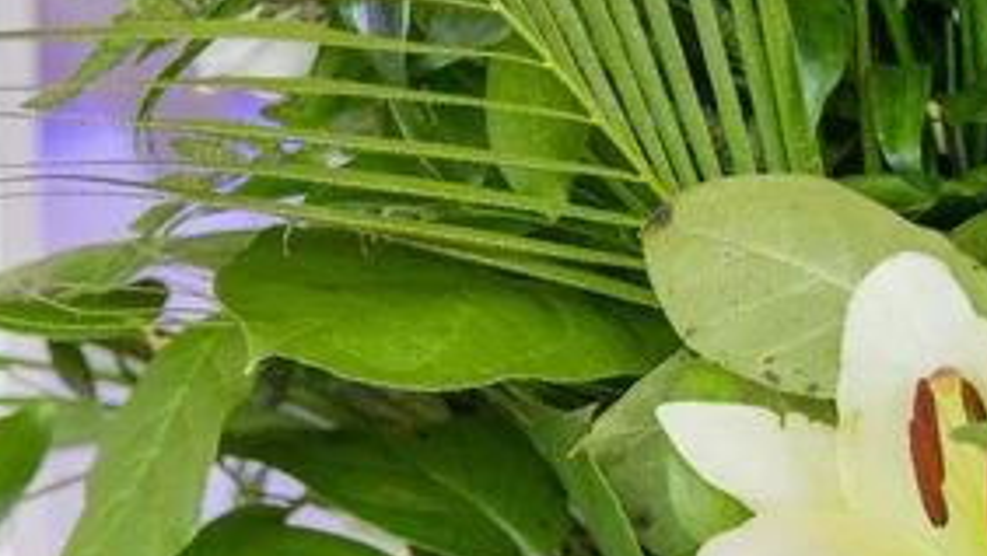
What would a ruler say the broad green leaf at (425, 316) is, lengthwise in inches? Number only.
5.4
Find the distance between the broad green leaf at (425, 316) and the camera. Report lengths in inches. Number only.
42.7
